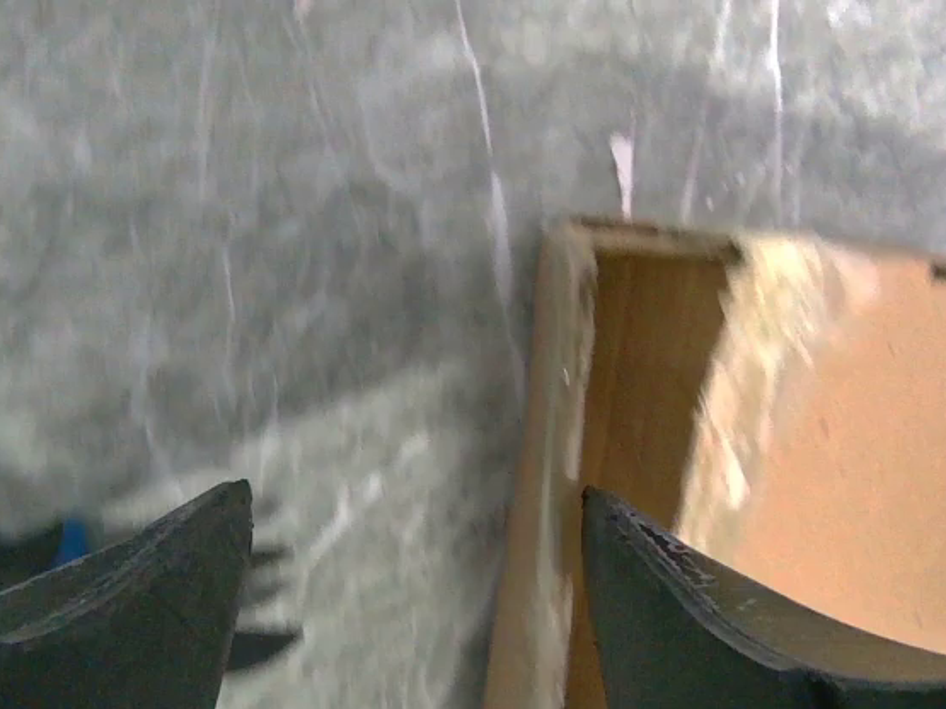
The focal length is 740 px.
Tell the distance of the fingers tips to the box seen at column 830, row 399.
10.0 centimeters
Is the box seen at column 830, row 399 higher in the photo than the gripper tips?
yes
